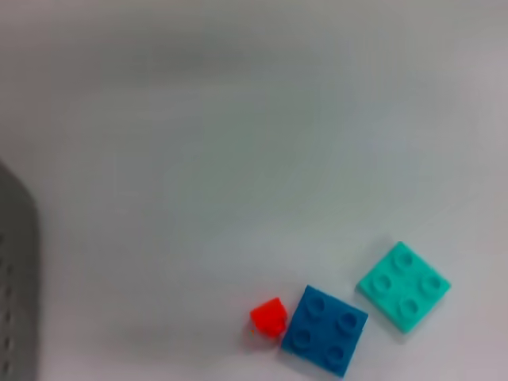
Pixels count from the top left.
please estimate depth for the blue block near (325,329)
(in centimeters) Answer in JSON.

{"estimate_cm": 22.6}

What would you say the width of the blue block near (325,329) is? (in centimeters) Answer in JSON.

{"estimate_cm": 3.1}

